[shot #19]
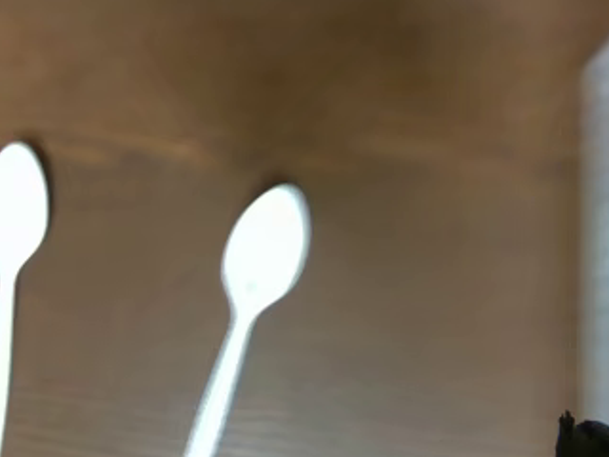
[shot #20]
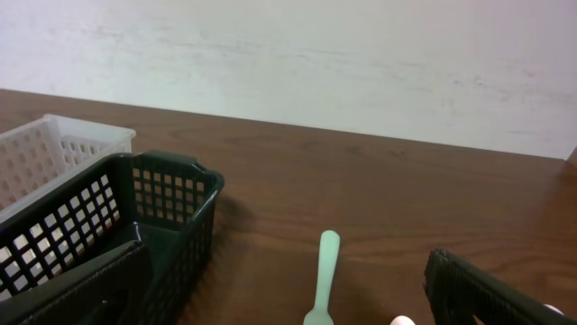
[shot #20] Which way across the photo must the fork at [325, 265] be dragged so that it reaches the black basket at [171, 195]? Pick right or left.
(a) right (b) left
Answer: b
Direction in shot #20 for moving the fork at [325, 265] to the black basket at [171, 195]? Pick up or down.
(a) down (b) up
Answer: b
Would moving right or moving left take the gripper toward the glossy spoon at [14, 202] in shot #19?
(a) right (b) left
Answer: b
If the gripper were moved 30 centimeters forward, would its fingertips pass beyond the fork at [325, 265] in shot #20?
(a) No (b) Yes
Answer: b
